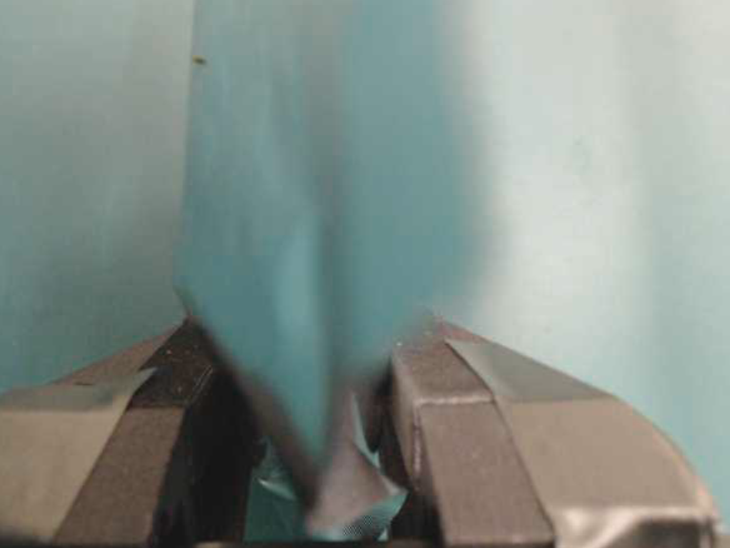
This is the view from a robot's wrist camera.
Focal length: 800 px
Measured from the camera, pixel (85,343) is 14.6 centimeters away.
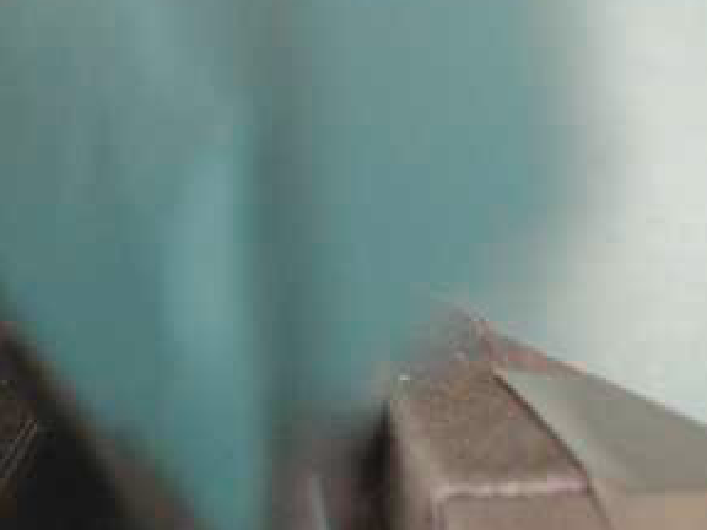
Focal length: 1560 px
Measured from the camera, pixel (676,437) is 9.8 centimeters away.
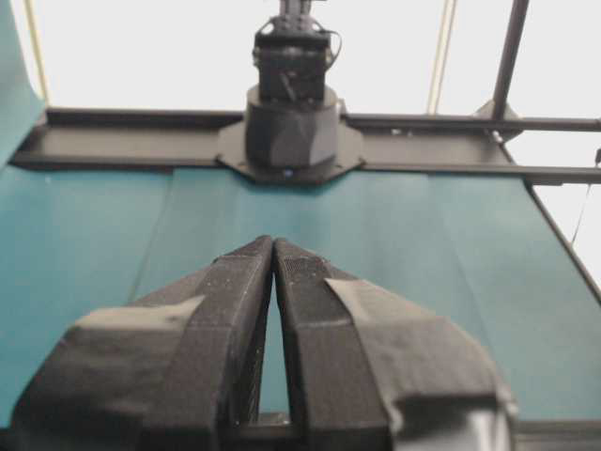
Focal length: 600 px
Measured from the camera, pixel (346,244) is 59.9 centimeters away.
